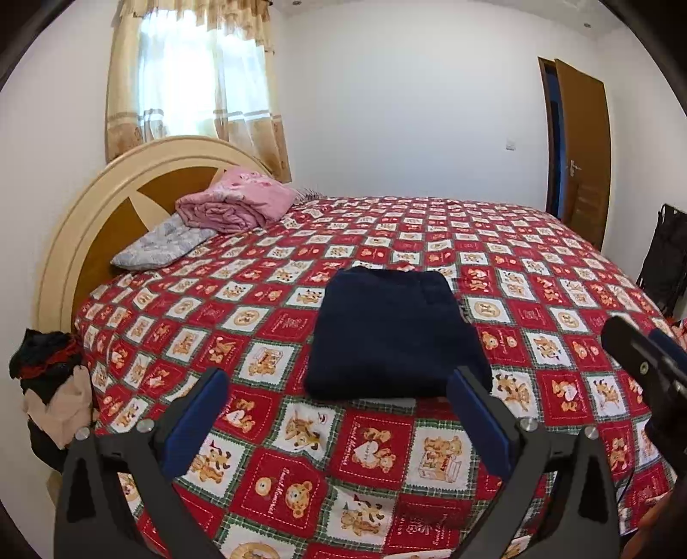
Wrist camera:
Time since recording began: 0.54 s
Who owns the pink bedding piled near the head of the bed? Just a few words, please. Can't tell from the photo.
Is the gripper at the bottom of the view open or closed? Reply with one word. Open
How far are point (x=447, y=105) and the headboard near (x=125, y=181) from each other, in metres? 2.373 meters
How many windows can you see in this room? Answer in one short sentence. There is one window in view.
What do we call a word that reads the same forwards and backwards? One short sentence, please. A word like that is called a palindrome.
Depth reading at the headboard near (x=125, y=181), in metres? 0.794 meters
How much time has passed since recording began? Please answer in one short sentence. 0.54 s have passed since recording began.
